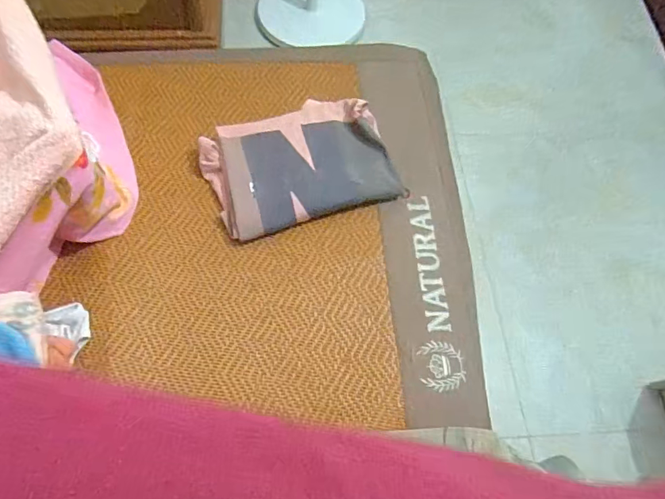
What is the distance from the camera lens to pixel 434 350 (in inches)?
22.13

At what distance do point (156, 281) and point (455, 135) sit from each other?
3.662 ft

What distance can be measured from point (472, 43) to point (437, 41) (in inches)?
4.36

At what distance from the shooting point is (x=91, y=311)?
0.520 metres

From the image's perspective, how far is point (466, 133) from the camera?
143.2cm

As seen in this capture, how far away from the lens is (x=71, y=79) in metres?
0.624

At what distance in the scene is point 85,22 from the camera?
1.101m

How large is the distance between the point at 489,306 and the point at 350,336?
0.695 m

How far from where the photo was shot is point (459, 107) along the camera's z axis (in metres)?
1.494

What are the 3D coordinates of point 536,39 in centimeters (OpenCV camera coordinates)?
(63.2, -65.4, 150.3)

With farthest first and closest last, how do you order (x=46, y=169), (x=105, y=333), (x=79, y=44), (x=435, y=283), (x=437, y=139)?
(x=79, y=44)
(x=437, y=139)
(x=435, y=283)
(x=105, y=333)
(x=46, y=169)

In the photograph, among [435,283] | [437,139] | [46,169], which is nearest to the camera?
[46,169]

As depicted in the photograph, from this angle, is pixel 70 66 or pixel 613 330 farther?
pixel 613 330

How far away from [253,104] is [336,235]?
0.253 meters

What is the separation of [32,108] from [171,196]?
201 millimetres

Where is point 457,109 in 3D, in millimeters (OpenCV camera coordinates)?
(389, -439, 1490)

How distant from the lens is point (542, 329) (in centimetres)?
121.2

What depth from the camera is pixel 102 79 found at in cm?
65.1

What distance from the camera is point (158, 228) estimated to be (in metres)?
0.581

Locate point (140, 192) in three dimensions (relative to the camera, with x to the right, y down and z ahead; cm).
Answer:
(-25.7, -7.6, 59.6)

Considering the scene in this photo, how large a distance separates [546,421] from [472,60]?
1110mm

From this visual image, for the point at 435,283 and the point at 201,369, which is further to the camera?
the point at 435,283

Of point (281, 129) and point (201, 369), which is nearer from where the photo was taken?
point (201, 369)
